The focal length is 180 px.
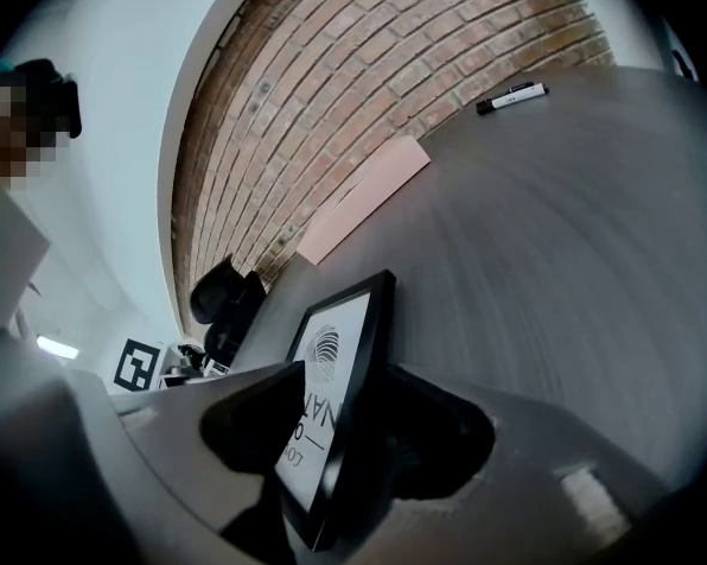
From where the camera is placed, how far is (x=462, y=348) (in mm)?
91

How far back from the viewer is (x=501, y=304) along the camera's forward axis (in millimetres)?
86

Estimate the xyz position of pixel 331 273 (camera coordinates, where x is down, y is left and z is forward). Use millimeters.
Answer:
(-15, 37, 305)

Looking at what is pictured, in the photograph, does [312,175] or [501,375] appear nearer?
[501,375]

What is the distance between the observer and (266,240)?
0.739 metres

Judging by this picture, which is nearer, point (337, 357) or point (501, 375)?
point (501, 375)

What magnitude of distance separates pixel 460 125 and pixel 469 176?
239 millimetres

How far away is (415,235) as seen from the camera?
18.6cm

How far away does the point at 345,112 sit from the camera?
0.372 m

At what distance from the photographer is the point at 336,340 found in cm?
14.1

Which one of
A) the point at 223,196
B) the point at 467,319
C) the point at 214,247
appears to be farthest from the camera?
the point at 214,247

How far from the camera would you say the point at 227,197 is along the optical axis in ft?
1.959

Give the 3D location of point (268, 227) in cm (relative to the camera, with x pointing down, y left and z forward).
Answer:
(-23.0, 35.3, 68.7)

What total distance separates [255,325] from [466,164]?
2.246 feet

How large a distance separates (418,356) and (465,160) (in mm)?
244

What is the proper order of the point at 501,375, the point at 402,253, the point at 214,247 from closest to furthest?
the point at 501,375
the point at 402,253
the point at 214,247

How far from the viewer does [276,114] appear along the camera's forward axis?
1.247ft

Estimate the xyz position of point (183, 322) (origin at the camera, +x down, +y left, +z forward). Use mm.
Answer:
(644, 2629, 2116)

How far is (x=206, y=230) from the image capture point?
29.17 inches

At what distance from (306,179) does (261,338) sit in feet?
1.642

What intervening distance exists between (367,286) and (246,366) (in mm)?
425

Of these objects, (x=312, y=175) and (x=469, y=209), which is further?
(x=312, y=175)

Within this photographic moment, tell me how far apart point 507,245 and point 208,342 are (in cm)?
75.9
